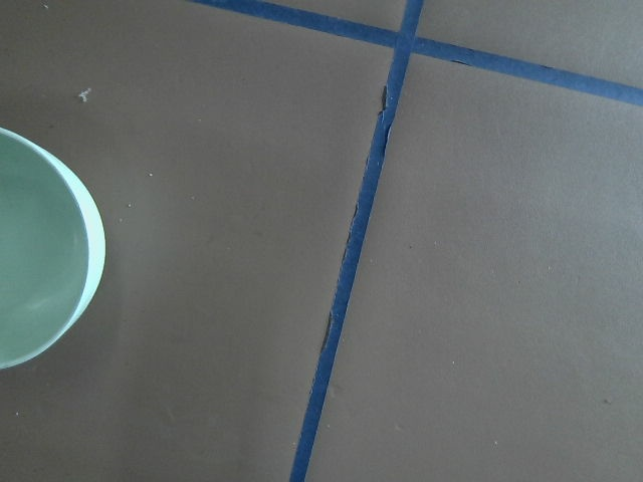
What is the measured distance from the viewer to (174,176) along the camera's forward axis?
0.298 meters

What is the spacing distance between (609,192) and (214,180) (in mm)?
249

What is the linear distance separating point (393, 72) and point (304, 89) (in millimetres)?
56

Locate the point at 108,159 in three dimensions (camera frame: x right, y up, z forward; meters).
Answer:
(-0.138, 0.052, 0.298)

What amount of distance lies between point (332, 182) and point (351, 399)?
0.142 metres

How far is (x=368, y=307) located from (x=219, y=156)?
0.447 ft

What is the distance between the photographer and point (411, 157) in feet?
0.959

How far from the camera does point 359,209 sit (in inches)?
11.65

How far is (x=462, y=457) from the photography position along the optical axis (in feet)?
1.005

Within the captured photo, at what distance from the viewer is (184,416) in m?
0.309

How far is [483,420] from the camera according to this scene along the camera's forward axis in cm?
30.4

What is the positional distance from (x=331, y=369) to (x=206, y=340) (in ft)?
0.275

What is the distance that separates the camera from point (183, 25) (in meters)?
0.290

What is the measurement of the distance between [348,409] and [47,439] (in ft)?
0.670

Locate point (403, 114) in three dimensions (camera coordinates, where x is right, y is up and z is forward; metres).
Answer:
(0.050, 0.078, 0.291)

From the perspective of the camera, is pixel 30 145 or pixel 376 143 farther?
pixel 376 143

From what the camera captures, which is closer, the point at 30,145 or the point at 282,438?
the point at 30,145

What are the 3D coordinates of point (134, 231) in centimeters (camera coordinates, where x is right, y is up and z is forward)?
(-12.2, 0.5, 30.2)

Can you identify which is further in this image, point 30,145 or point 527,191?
point 527,191

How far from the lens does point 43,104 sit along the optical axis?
0.974ft

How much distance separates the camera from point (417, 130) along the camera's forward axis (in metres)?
0.291
